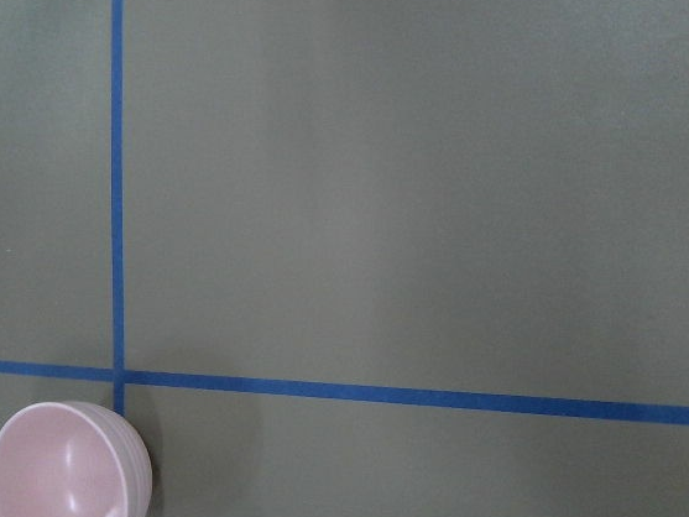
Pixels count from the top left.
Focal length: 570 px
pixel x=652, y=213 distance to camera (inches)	12.3
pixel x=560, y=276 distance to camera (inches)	13.0
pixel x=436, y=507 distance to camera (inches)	13.9
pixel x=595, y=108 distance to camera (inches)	12.7
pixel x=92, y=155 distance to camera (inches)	17.4
